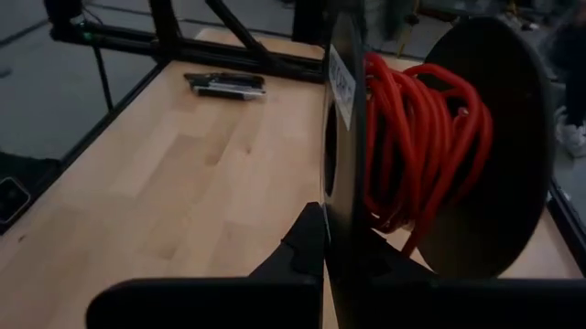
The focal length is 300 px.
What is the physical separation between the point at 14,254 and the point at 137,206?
133mm

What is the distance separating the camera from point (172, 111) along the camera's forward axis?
0.53m

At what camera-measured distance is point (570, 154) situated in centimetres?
191.0

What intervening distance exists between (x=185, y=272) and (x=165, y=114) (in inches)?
11.88

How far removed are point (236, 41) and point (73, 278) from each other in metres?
0.58

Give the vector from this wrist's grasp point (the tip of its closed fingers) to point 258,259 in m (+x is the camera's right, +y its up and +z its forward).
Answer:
(-0.055, -0.094, 0.251)

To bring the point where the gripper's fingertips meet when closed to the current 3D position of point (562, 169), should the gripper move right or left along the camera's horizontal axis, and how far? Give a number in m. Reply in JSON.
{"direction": "right", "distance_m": 1.630}

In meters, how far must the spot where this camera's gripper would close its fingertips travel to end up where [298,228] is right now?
0.03

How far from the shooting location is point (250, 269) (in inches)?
13.77

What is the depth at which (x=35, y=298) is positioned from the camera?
0.31 meters

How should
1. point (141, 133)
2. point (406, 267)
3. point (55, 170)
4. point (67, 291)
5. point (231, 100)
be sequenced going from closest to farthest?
point (406, 267)
point (67, 291)
point (55, 170)
point (141, 133)
point (231, 100)

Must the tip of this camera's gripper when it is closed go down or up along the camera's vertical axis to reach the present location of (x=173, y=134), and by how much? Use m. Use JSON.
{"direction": "up", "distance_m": 0.071}

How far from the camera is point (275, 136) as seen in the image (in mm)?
513

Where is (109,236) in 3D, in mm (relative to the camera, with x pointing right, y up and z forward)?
(-227, -86, 360)

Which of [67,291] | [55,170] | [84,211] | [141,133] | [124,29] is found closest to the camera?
[67,291]

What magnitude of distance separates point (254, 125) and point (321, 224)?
45.8 cm

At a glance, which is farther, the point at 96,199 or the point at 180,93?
the point at 180,93

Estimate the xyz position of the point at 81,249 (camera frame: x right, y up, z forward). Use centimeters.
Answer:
(-25.1, -9.7, 34.5)

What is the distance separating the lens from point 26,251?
337 millimetres

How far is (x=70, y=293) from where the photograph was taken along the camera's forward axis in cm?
31.2

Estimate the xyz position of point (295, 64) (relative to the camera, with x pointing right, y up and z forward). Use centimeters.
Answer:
(0.0, 22.5, 65.4)

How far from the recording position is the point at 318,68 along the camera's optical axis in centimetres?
66.1

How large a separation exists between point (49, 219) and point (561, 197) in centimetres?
71.8

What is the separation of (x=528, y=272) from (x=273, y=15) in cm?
299.1

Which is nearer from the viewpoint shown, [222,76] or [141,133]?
[141,133]

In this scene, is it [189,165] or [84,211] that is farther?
[189,165]

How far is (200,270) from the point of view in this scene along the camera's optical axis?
343 mm
